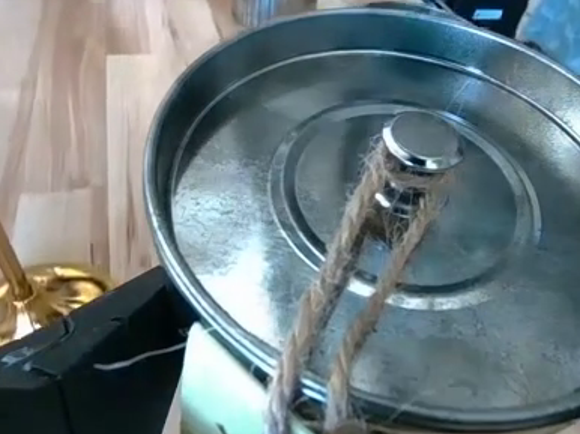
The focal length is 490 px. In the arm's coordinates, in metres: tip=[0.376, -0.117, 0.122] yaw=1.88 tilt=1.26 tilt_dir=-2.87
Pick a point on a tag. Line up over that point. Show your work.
Tag: pixel (223, 394)
Where the gripper would land: (369, 290)
Gap right in the image ≈ -0.026 m
Gap up in the image ≈ -0.035 m
Image right, in the arm's axes = (cos(yaw), sin(yaw)) = (cos(1.88), sin(1.88)) = (-0.304, 0.953)
Image up, in the arm's axes = (-sin(yaw), cos(yaw)) = (-0.953, -0.304)
Move = gap right * image right + gap up * image up = -0.026 * (-0.304, 0.953) + (-0.035) * (-0.953, -0.304) = (0.041, -0.014) m
Goal = tip + move = (0.376, -0.117) + (0.041, -0.014) = (0.417, -0.131) m
Distance to move = sqrt(0.041^2 + (-0.014)^2) = 0.043 m
Already lined up (within 0.02 m)? 0.043 >= 0.02, so no
